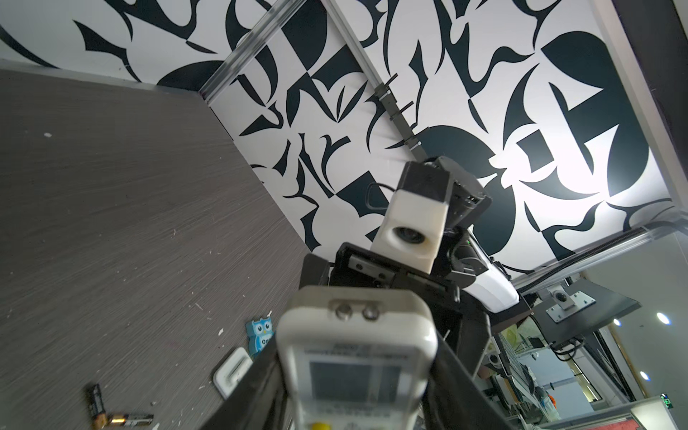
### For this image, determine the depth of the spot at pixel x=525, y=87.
Close to 61.9 centimeters.

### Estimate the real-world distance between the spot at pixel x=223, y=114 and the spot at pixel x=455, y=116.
71.2 centimeters or so.

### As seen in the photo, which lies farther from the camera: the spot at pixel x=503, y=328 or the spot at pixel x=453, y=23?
The spot at pixel x=453, y=23 is further away.

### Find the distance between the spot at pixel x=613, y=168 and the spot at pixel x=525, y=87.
Around 30.8 centimeters, point to point.

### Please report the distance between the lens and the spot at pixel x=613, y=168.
About 63.0 centimeters from the camera.

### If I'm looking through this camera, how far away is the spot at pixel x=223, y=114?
Somewhere near 78.0 centimeters.

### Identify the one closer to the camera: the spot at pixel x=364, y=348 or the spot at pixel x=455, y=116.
It looks like the spot at pixel x=364, y=348 is nearer.

